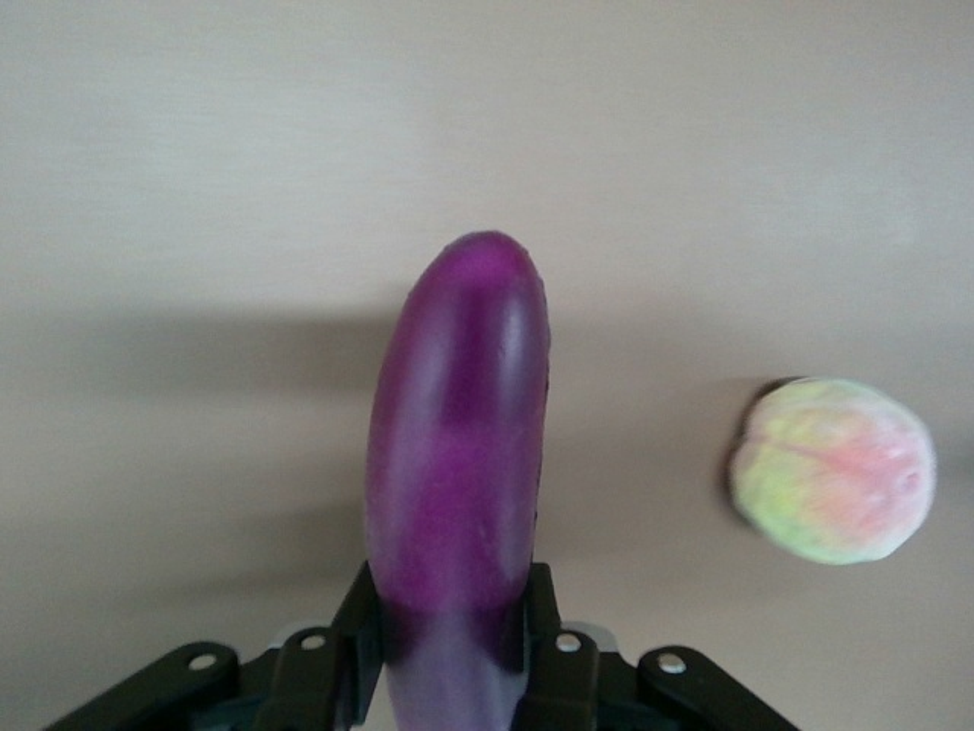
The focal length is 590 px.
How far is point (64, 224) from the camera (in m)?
0.190
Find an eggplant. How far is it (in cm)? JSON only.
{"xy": [461, 395], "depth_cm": 11.4}
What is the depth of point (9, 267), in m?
0.189
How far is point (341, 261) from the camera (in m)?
0.217
